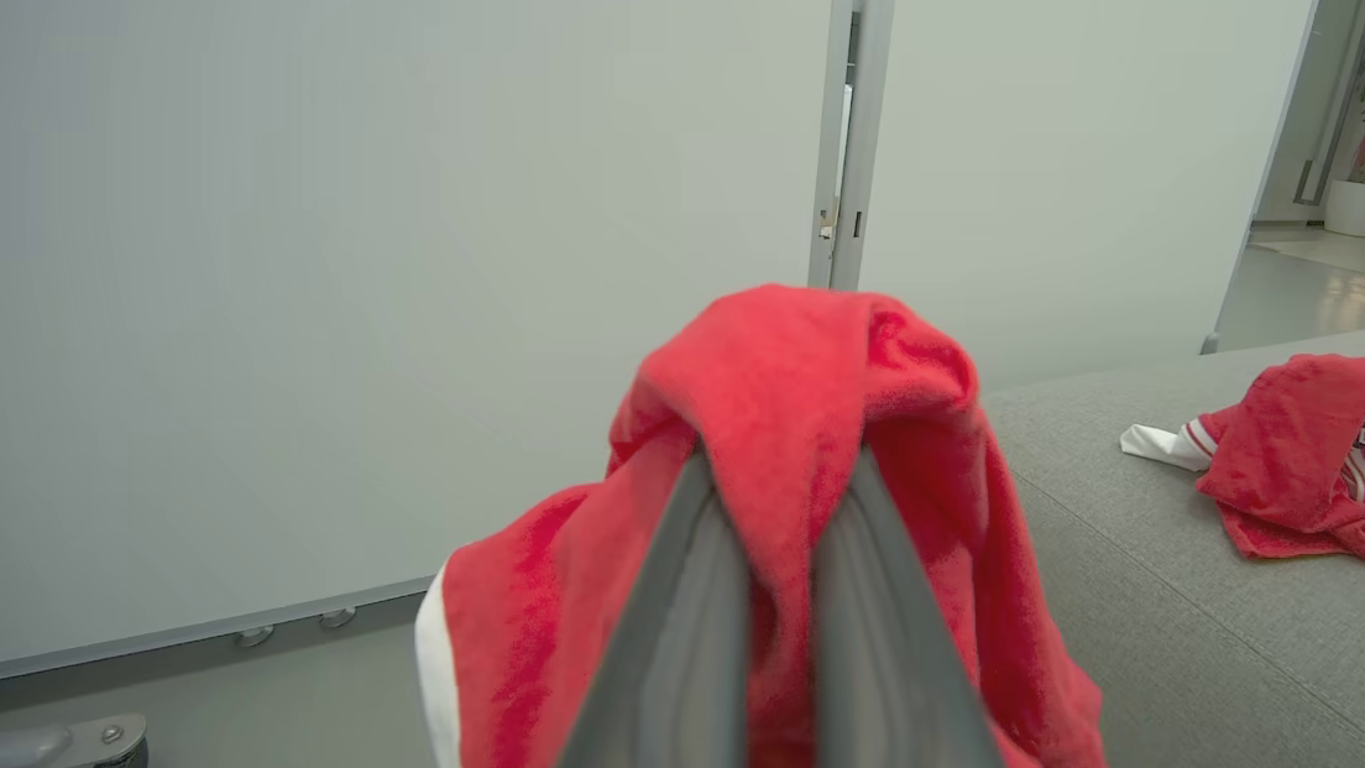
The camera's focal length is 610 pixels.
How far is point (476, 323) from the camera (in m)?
0.63
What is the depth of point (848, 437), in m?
0.07
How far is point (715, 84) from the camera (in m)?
0.67
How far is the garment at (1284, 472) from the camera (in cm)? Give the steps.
Real span ≈ 13.1 cm
Edge pixels: (1281, 367), (1287, 557)
Apparent span = √((1287 - 1281)² + (557 - 367)²) = 190 px
Distance = focal length · real span / apparent span = 610 · 13.1 / 190 = 42.1 cm
